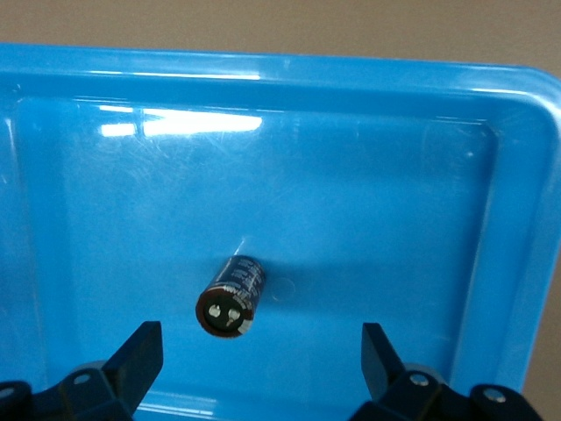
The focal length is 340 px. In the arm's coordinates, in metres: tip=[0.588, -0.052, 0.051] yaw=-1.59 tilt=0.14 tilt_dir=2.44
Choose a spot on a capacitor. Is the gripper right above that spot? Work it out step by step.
Capacitor: pixel (232, 297)
Spot straight below the gripper: (274, 294)
Offset right in the image ~ -0.015 m
Offset up in the image ~ 0.020 m
Image right, in the arm's axes = (cos(yaw), sin(yaw)) = (cos(-1.59), sin(-1.59)) = (-0.019, -1.000)
Image up, in the arm's axes = (-sin(yaw), cos(yaw)) = (1.000, -0.019)
Move = offset right * image right + offset up * image up = -0.015 * (-0.019, -1.000) + 0.020 * (1.000, -0.019) = (0.020, 0.015) m
New position = tip + move = (0.588, -0.052) + (0.020, 0.015) = (0.608, -0.037) m
Length of the move = sqrt(0.020**2 + 0.015**2) = 0.025 m
Lined up (within 0.02 m)? 0.025 >= 0.02, so no
